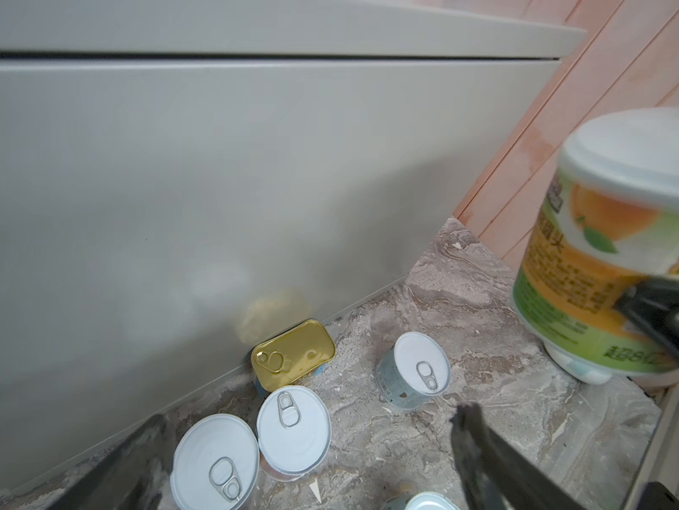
| closest between the spot at pixel [605, 362] and the rectangular tin at [293, 354] | the spot at pixel [605, 362] |
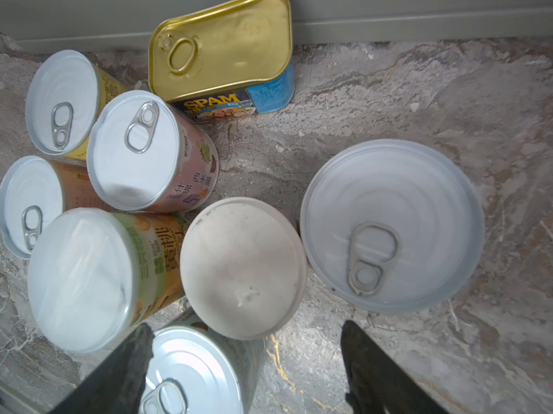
| closest between the spot at pixel [26, 185] and the cream-topped can at [242, 266] | the cream-topped can at [242, 266] |
